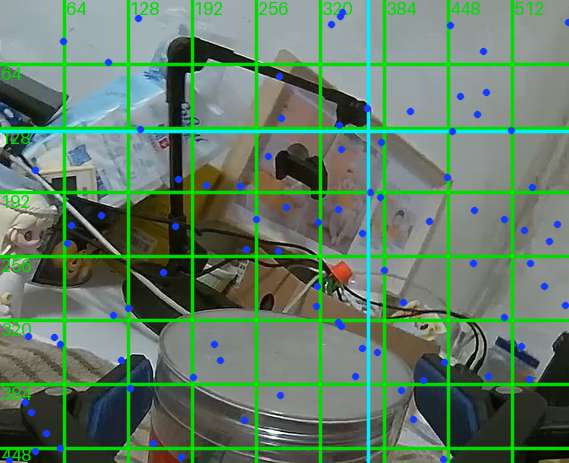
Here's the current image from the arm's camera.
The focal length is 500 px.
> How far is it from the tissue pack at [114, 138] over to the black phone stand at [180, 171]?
0.068 metres
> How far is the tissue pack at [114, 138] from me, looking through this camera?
0.423 metres
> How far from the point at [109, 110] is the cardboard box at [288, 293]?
0.277 metres
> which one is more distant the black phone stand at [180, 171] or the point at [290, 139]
the point at [290, 139]
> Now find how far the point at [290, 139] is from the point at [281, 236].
0.128 metres
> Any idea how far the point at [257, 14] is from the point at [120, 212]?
0.341 metres
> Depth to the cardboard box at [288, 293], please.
0.560 metres
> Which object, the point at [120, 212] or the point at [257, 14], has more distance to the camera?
the point at [257, 14]
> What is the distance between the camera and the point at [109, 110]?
0.414 metres
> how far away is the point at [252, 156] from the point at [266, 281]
0.151 metres
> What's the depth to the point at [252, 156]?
0.603 metres
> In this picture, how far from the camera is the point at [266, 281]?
0.601 metres
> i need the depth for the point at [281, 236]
0.670 metres
